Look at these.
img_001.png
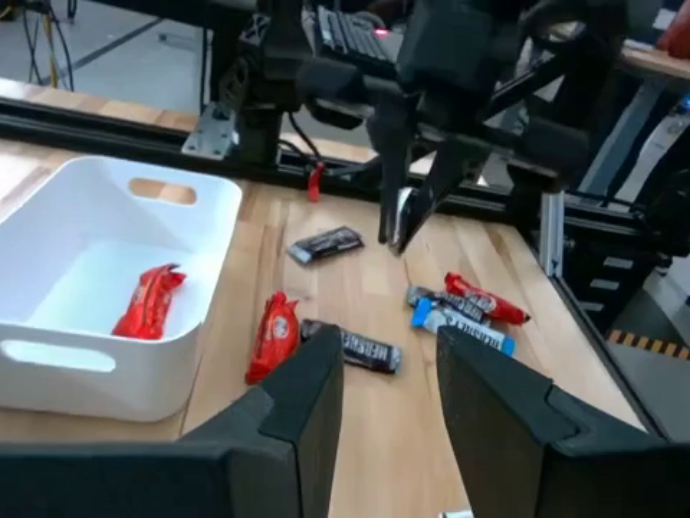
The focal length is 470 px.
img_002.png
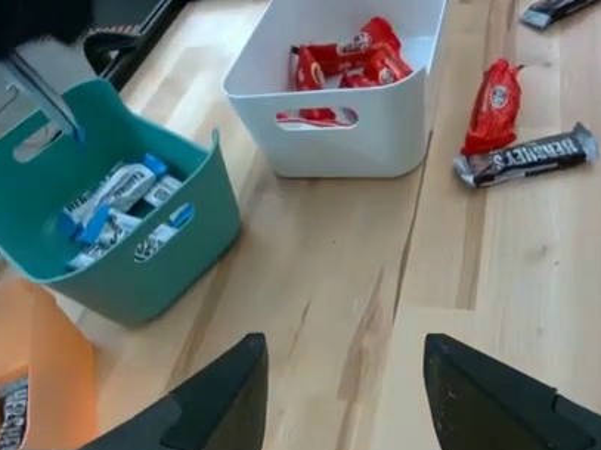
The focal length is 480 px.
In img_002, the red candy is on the right.
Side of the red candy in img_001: left.
